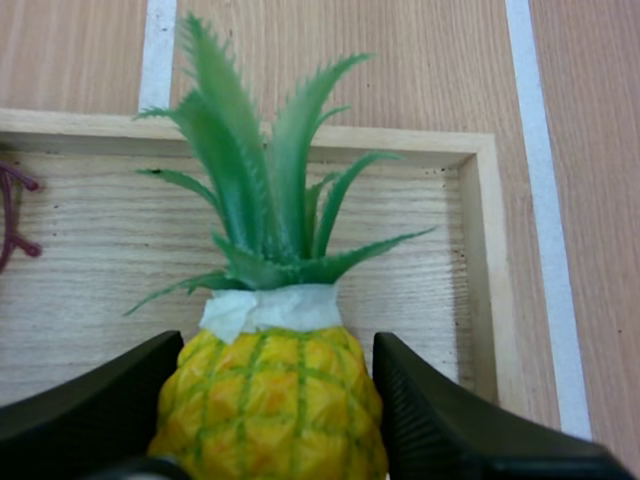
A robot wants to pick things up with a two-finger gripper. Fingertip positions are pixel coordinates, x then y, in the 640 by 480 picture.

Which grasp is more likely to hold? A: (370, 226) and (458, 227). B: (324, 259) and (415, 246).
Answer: B

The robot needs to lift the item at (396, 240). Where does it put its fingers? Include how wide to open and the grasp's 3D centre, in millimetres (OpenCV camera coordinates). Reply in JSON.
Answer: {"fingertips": [[365, 215], [399, 281]], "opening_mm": 26, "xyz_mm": [20, 1, 136]}

